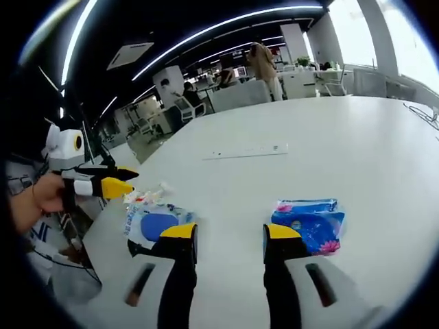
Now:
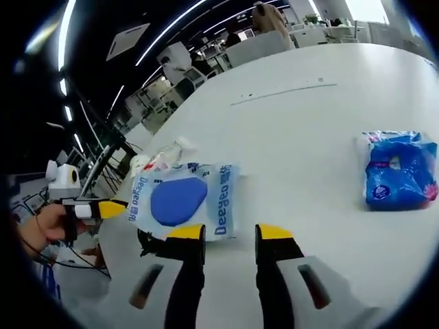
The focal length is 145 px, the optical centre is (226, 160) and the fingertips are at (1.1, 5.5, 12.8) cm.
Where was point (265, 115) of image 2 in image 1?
[224, 176]
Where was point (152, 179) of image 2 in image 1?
[142, 210]
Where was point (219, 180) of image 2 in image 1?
[185, 220]
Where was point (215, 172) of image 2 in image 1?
[184, 214]
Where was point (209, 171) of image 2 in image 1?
[180, 212]
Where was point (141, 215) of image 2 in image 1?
[133, 232]
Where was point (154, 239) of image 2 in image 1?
[142, 249]
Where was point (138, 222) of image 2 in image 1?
[131, 236]
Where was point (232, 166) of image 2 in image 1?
[193, 213]
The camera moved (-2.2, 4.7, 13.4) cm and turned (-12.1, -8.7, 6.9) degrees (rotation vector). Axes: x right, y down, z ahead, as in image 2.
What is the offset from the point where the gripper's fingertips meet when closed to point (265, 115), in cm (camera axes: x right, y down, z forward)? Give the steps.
Match in image 1: (224, 176)
Lens distortion: too large to triangulate
Depth ≈ 27.4 cm
Right of the camera ≈ 7.8 cm
Down from the camera ≈ -9.0 cm
Offset = (right, down, depth) − fingertips = (7.8, -9.0, 27.4) − (1.1, 5.5, 12.8) = (6.7, -14.5, 14.6) cm
Between the fingers? no
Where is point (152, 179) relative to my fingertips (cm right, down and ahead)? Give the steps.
Match in image 1: (142, 210)
Lens distortion: too large to triangulate
Depth ≈ 24.6 cm
Right of the camera ≈ -14.0 cm
Down from the camera ≈ 3.7 cm
Offset = (right, down, depth) − fingertips = (-14.0, 3.7, 24.6) − (1.1, 5.5, 12.8) = (-15.1, -1.8, 11.8) cm
Between the fingers? no
